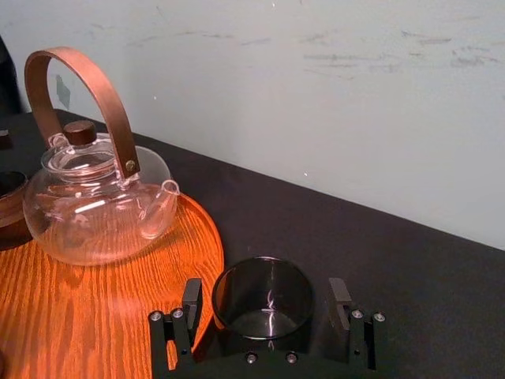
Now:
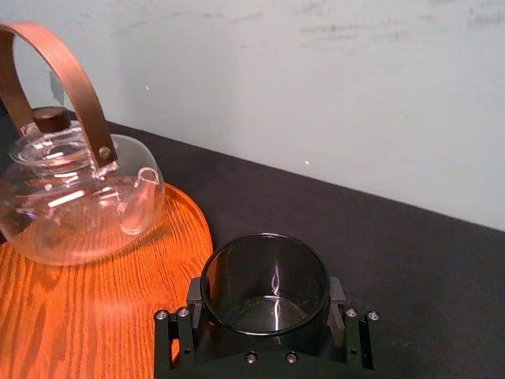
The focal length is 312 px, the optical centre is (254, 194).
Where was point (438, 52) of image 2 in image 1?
[426, 85]
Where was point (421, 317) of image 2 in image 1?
[406, 316]
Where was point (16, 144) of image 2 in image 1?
[47, 154]
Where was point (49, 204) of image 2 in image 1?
[75, 210]
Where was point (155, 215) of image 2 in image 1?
[169, 222]
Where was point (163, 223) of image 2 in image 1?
[175, 229]
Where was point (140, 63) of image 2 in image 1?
[150, 74]
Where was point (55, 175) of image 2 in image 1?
[81, 184]
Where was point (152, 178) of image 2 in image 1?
[173, 190]
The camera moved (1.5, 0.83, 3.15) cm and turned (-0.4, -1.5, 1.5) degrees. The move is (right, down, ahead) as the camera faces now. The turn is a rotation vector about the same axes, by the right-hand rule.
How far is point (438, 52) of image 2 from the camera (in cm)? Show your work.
Same point in image 1: (426, 85)
Lens distortion: small
With the camera's turn undone = (426, 85) rotated by (0.4, 1.5, -1.5) degrees = (434, 76)
Shift in y = 76 − 52 = 24 px
Pixels from centre = 76 − 194 = -118 px
Depth = (focal length × move down − pixels from centre × move ahead) ÷ shift = (312 × 0.83 − (-118) × 3.15) ÷ 24 = (258.96 − (-371.7)) ÷ 24 = 630.66 ÷ 24 = 26.3 cm
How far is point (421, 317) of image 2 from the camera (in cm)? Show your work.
Same point in image 1: (406, 316)
Lens distortion: small
With the camera's turn undone = (406, 316) rotated by (0.4, 1.5, -1.5) degrees = (419, 311)
Shift in y = 311 − 317 = -6 px, too small to triangulate
Depth ≈ 21.7 cm
